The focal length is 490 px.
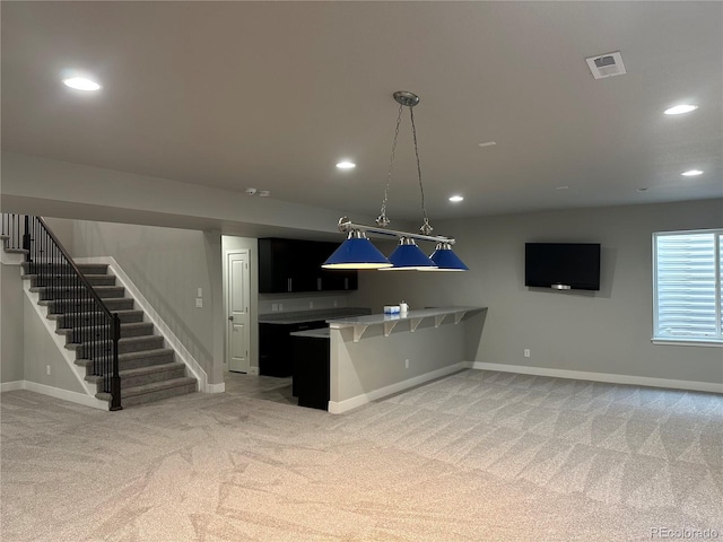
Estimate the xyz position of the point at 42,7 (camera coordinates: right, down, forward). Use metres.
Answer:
(-1.23, -1.01, 1.90)

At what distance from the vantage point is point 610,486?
3543 millimetres

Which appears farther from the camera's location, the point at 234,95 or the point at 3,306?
the point at 3,306

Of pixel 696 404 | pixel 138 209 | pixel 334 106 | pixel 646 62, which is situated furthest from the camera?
pixel 696 404

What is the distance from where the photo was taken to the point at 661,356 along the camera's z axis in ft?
22.4

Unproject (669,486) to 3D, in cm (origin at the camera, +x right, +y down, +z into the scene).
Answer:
(221, 154, 354)

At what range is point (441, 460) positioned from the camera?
160 inches

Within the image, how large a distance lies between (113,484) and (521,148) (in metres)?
4.04

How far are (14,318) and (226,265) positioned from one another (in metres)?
3.11

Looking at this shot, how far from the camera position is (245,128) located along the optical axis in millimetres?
3412

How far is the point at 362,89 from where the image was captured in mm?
2742

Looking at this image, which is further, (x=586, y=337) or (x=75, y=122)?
(x=586, y=337)

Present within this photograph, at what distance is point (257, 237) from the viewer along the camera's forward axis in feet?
26.0

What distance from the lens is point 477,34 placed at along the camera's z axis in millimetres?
2127

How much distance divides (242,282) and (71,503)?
16.8 feet

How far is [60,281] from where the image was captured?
703 centimetres

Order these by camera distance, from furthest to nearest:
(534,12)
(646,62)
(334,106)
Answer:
(334,106) → (646,62) → (534,12)

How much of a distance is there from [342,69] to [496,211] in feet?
18.1

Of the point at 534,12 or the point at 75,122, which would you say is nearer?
the point at 534,12

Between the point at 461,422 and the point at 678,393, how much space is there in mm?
3319

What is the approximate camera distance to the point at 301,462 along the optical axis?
400 centimetres

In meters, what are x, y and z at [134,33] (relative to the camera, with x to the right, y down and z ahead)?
(-0.97, -1.02, 2.11)

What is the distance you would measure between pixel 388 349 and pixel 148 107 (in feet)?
14.0
